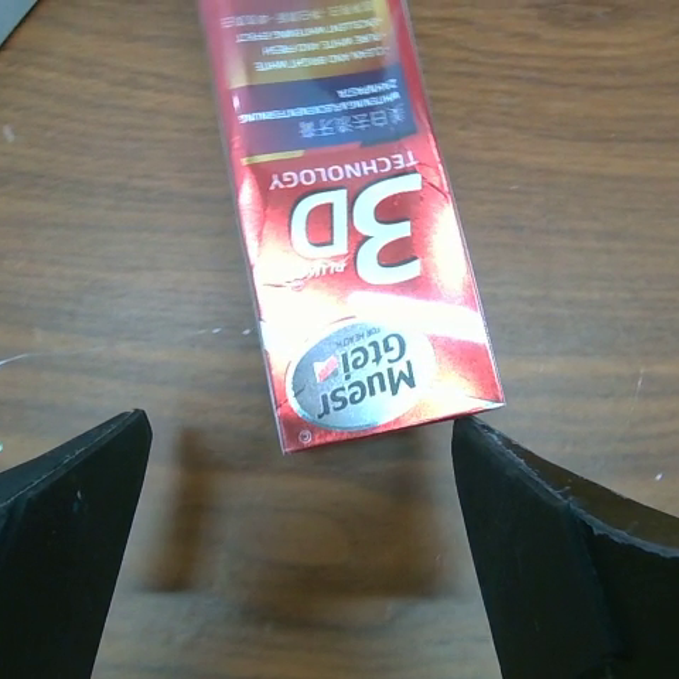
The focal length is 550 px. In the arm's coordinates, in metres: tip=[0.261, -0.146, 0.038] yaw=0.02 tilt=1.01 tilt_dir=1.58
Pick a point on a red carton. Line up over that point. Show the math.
Red carton: at (378, 347)
Going straight down, the gripper lands at: (298, 435)
Error right in the image ≈ 0.019 m
Error up in the image ≈ 0.021 m
Image right, in the arm's axes = (cos(yaw), sin(yaw)) = (cos(0.02), sin(0.02)) = (1.000, 0.020)
Image up, in the arm's axes = (-sin(yaw), cos(yaw)) = (-0.020, 1.000)
Move = error right · image right + error up · image up = 0.019 · (1.000, 0.020) + 0.021 · (-0.020, 1.000) = (0.019, 0.021) m
New position = tip + move = (0.261, -0.146) + (0.019, 0.021) = (0.280, -0.125) m
Distance to move = √(0.019² + 0.021²) = 0.028 m
Lined up before moving (within 0.02 m)? 0.028 ≥ 0.02, so no
